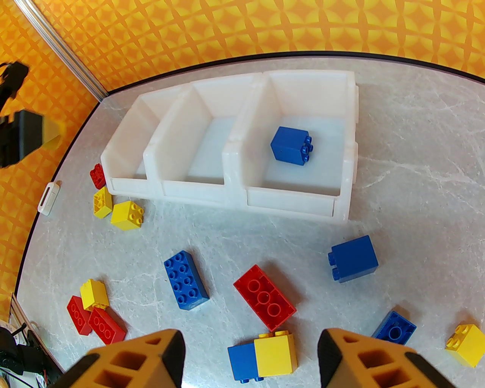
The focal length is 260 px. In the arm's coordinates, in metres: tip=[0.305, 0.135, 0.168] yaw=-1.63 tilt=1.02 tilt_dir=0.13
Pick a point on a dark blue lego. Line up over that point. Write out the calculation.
Dark blue lego: at (395, 329)
Where the gripper would land: (296, 334)
Offset right in the picture ≈ 0.097 m
Offset up in the picture ≈ -0.011 m
Picture right, in the arm's axes = (cos(yaw), sin(yaw)) = (cos(-1.63), sin(-1.63)) = (-0.059, -0.998)
Picture up, in the arm's axes = (-sin(yaw), cos(yaw)) = (0.998, -0.059)
Move = offset right · picture right + offset up · picture up = 0.097 · (-0.059, -0.998) + (-0.011) · (0.998, -0.059) = (-0.017, -0.096) m
Goal = tip + move = (0.305, 0.135) + (-0.017, -0.096) = (0.288, 0.039) m
Length of the move = √((-0.017)² + (-0.096)²) = 0.097 m
Lined up before moving (within 0.02 m)? 0.097 ≥ 0.02, so no
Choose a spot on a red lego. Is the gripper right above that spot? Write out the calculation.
Red lego: at (270, 305)
Where the gripper would land: (296, 334)
Offset right in the picture ≈ -0.021 m
Offset up in the picture ≈ 0.031 m
Picture right, in the arm's axes = (cos(yaw), sin(yaw)) = (cos(-1.63), sin(-1.63)) = (-0.059, -0.998)
Picture up, in the arm's axes = (-sin(yaw), cos(yaw)) = (0.998, -0.059)
Move = offset right · picture right + offset up · picture up = -0.021 · (-0.059, -0.998) + 0.031 · (0.998, -0.059) = (0.032, 0.019) m
Goal = tip + move = (0.305, 0.135) + (0.032, 0.019) = (0.337, 0.154) m
Length of the move = √(0.032² + 0.019²) = 0.037 m
Lined up (within 0.02 m)? 0.037 ≥ 0.02, so no
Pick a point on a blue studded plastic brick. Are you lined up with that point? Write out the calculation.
Blue studded plastic brick: at (184, 278)
Where the gripper would land: (296, 334)
Offset right in the picture ≈ -0.120 m
Offset up in the picture ≈ 0.065 m
Picture right, in the arm's axes = (cos(yaw), sin(yaw)) = (cos(-1.63), sin(-1.63)) = (-0.059, -0.998)
Picture up, in the arm's axes = (-sin(yaw), cos(yaw)) = (0.998, -0.059)
Move = offset right · picture right + offset up · picture up = -0.120 · (-0.059, -0.998) + 0.065 · (0.998, -0.059) = (0.072, 0.116) m
Goal = tip + move = (0.305, 0.135) + (0.072, 0.116) = (0.377, 0.251) m
Length of the move = √(0.072² + 0.116²) = 0.137 m
Lined up (within 0.02 m)? 0.137 ≥ 0.02, so no
